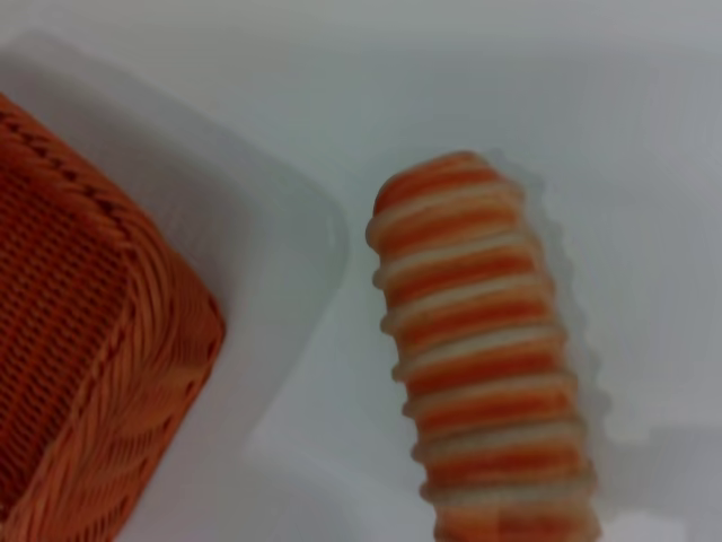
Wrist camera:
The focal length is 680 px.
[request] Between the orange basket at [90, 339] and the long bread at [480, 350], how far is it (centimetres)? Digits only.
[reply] 20.0
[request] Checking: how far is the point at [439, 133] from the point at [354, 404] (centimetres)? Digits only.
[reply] 12.0
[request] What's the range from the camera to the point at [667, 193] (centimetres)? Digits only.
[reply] 25.2
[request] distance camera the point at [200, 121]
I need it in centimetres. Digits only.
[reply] 34.1
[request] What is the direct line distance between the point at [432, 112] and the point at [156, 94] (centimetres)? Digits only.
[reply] 15.3
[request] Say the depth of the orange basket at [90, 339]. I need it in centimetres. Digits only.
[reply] 33.0
